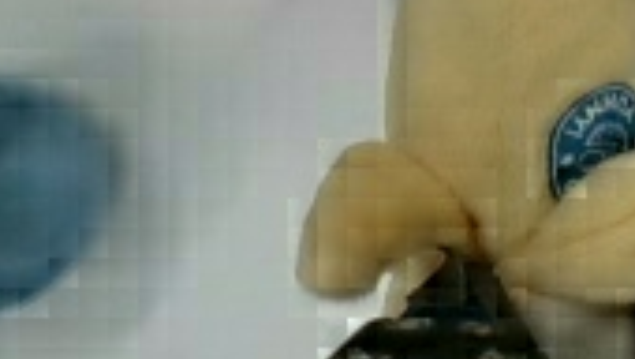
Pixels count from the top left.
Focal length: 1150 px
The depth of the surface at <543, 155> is 0.18 meters.
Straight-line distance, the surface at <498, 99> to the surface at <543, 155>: 0.01 meters.
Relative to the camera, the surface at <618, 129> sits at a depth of 0.18 meters.
